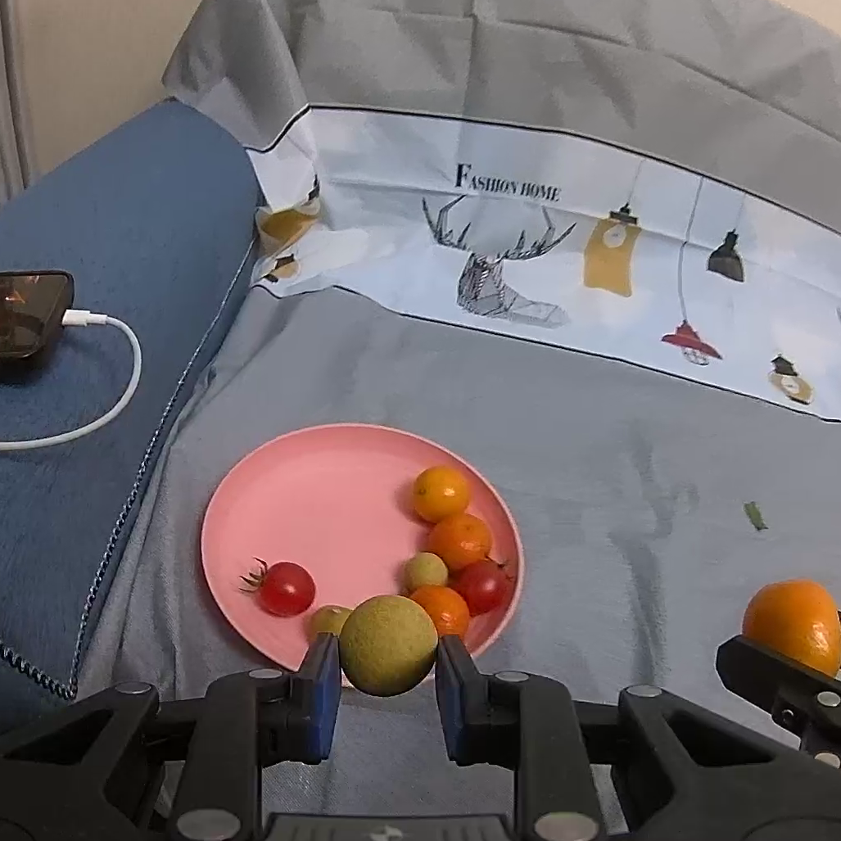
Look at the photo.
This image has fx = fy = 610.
Which side of the seemingly green fruit at <386, 642>, left or right from the camera's view, is nearer to the orange at <791, 617> for a hand to reach in? right
Which direction should the seemingly green fruit at <386, 642> be nudged, left or right, to bring it sideways toward the orange at <791, 617> in the picture? right
